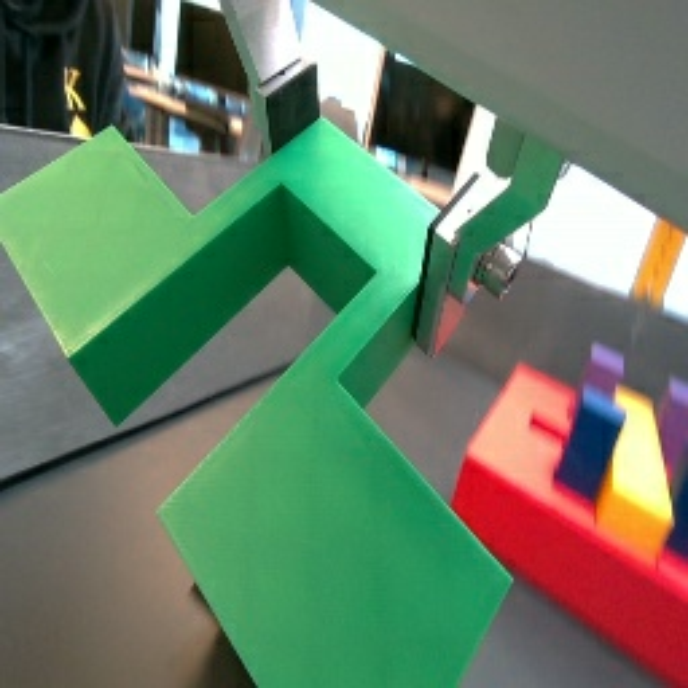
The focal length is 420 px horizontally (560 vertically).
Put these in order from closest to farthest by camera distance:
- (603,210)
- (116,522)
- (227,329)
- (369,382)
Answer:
1. (369,382)
2. (116,522)
3. (227,329)
4. (603,210)

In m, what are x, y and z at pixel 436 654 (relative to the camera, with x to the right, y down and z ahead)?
(0.018, 0.042, 0.075)

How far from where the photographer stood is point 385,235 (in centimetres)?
12.1

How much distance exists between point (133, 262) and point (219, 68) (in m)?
2.96

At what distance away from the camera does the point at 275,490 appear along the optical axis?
0.286ft

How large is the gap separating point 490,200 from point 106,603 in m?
0.25

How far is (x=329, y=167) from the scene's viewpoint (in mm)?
134

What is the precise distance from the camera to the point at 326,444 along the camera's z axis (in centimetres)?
9.2

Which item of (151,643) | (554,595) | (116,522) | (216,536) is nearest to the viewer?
(216,536)

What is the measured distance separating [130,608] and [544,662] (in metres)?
0.26

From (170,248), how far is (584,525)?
309 millimetres

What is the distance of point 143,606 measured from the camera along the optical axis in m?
0.23

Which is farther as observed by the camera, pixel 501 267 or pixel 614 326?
pixel 614 326

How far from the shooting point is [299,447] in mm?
91

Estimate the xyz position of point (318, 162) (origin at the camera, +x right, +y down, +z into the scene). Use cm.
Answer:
(-0.6, -4.4, 13.5)

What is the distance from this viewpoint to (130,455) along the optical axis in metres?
0.32

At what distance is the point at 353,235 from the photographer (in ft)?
0.40

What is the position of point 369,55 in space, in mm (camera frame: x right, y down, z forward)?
(186, -1217, 2342)

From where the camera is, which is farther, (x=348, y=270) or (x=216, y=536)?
(x=348, y=270)

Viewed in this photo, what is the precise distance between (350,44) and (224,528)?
2.67 m

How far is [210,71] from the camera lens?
2684mm

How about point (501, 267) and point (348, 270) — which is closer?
point (501, 267)

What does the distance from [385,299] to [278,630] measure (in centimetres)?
6.3
